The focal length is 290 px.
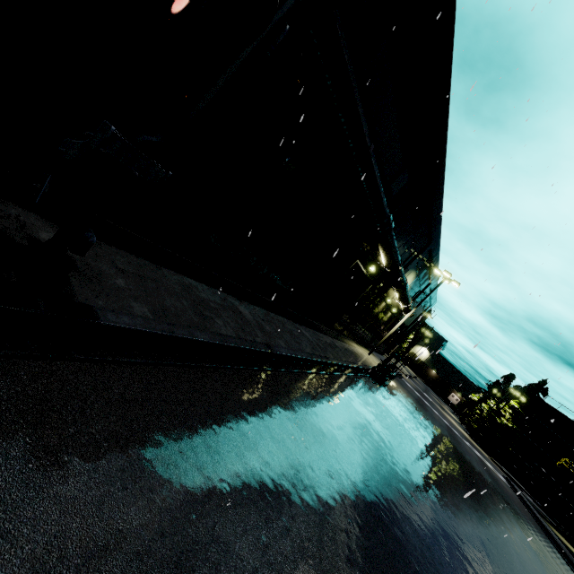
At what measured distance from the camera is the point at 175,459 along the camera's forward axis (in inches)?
125

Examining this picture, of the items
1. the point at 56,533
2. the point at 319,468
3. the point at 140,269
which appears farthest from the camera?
the point at 140,269

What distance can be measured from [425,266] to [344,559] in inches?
1032

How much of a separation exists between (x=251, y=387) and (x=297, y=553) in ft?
9.06

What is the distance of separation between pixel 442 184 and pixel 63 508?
62.8ft

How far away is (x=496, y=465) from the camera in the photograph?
4022 cm

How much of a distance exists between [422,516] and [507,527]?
1055 cm

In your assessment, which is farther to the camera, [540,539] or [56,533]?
[540,539]

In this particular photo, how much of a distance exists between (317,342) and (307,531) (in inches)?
373

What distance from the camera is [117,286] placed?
14.9ft

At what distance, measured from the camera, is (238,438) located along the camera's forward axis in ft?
14.0

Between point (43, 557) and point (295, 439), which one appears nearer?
point (43, 557)

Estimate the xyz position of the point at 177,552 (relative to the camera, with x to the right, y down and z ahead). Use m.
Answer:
(-0.95, 2.29, 2.47)

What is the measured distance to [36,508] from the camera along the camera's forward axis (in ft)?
6.71

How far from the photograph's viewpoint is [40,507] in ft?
6.77

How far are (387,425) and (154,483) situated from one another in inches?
432

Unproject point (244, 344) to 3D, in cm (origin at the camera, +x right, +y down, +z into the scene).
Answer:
(-96, 130, 646)

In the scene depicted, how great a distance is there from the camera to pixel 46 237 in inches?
165

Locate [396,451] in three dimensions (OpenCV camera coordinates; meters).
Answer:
(3.74, 5.60, 9.76)

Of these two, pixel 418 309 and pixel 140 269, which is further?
pixel 418 309

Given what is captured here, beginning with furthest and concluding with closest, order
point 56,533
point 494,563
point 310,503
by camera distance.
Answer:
point 494,563, point 310,503, point 56,533

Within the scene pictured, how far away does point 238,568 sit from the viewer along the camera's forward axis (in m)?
2.75

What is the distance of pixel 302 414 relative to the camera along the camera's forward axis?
6547 millimetres
